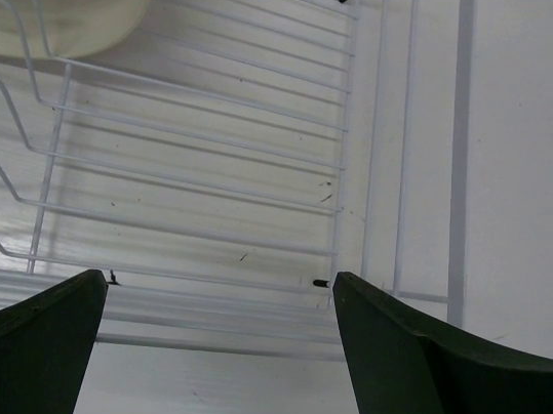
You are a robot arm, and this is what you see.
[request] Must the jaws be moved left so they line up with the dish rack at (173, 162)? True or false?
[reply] true
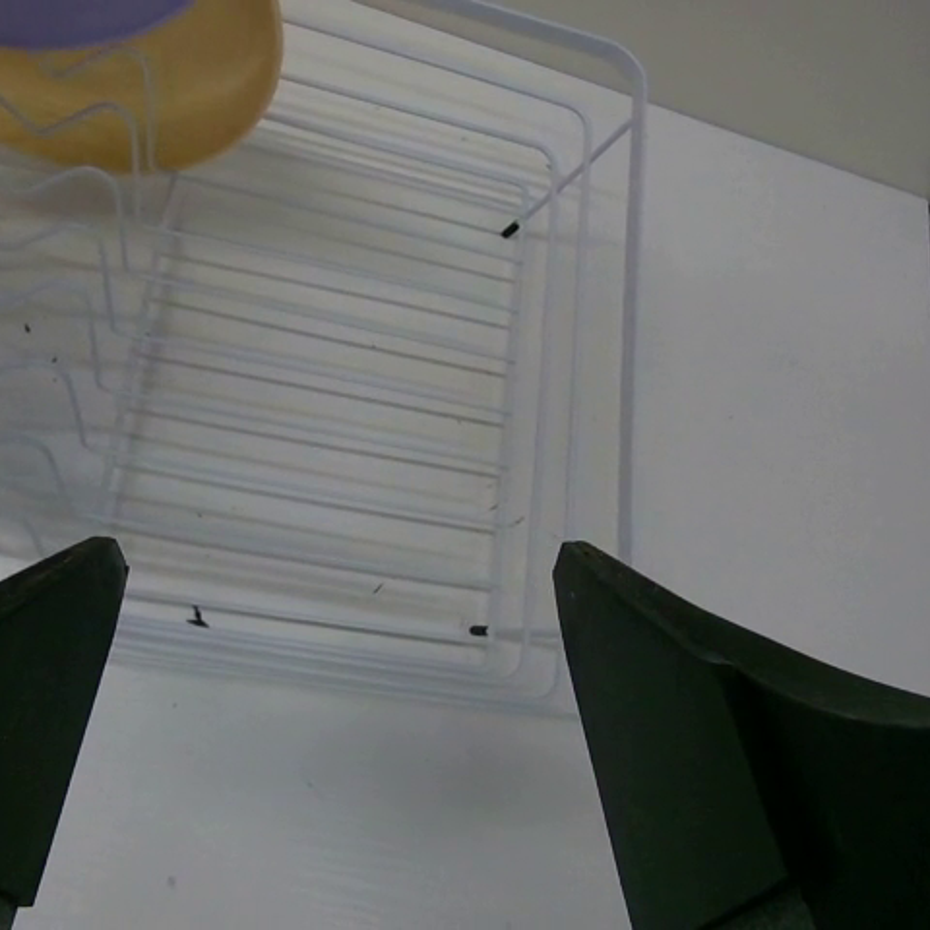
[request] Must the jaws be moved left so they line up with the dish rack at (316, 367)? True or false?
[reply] true
